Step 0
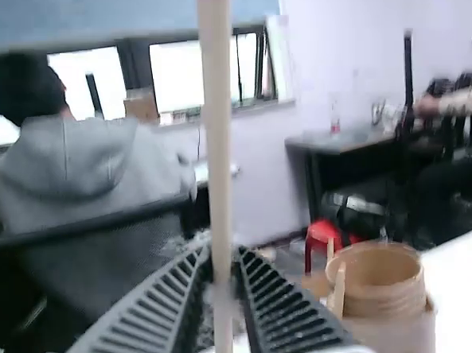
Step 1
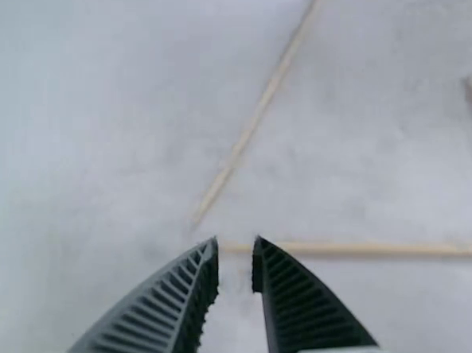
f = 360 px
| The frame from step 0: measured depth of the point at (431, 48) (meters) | 2.73 |
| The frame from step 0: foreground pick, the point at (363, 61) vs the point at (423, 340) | point at (423, 340) |
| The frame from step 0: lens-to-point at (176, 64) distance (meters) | 2.24 |
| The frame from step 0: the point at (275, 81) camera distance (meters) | 2.41 |
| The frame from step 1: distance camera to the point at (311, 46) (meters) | 0.18 |
